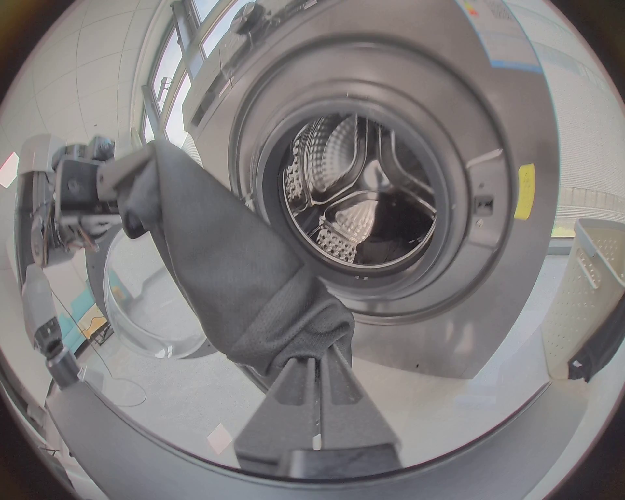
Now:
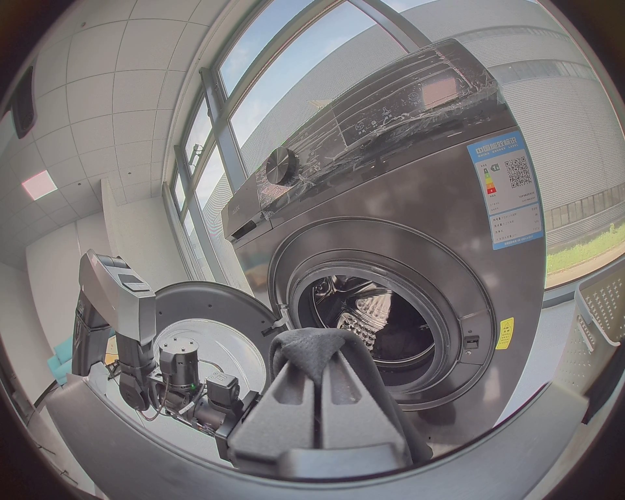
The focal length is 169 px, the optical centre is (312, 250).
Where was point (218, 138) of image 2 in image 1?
[188, 65]
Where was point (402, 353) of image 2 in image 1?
[387, 259]
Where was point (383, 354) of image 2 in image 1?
[366, 261]
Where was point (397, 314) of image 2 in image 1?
[381, 225]
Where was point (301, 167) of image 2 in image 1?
[269, 12]
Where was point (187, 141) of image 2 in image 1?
[155, 78]
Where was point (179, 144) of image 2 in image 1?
[147, 83]
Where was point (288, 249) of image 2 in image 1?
[251, 110]
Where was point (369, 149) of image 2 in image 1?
out of view
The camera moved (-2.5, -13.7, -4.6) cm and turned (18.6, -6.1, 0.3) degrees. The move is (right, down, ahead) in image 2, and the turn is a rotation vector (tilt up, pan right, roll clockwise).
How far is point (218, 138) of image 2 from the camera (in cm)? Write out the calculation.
Match in image 1: (188, 65)
Lens distortion: too large to triangulate
Depth by eye: about 122.5 cm
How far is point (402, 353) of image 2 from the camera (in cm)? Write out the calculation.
Match in image 1: (387, 259)
Lens distortion: too large to triangulate
Depth by eye: about 37.7 cm
